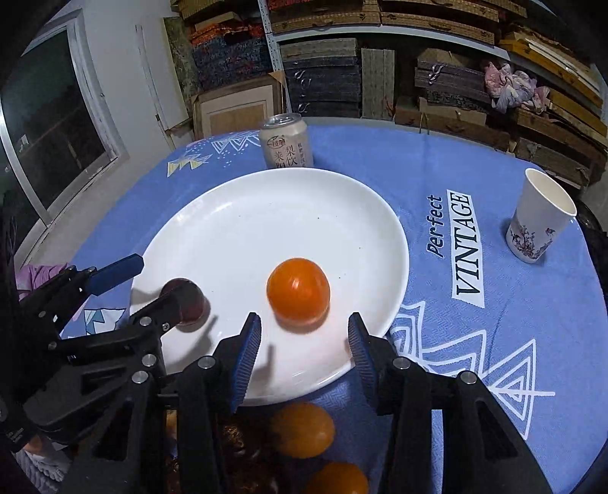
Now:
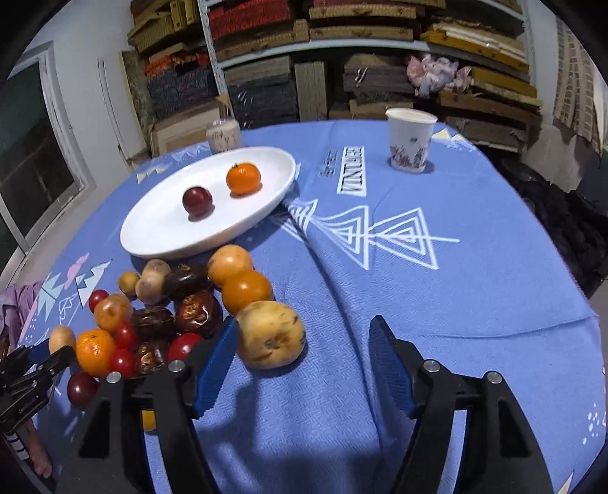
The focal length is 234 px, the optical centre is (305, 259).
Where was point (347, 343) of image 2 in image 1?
out of view
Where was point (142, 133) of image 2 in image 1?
[184, 104]
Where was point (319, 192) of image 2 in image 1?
[427, 285]
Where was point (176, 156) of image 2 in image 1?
[217, 145]
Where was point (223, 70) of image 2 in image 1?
[279, 44]
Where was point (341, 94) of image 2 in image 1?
[408, 88]
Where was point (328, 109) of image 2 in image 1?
[395, 103]
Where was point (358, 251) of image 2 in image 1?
hidden
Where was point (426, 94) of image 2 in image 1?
[504, 108]
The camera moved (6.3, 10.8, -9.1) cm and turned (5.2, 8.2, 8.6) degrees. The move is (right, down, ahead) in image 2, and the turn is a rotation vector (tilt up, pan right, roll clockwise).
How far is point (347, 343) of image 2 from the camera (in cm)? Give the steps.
In image 1: out of view, so can't triangulate
Depth ~ 14.8 cm
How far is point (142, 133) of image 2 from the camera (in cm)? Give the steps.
In image 1: (184, 104)
Lens distortion: too large to triangulate
Depth ~ 115.7 cm
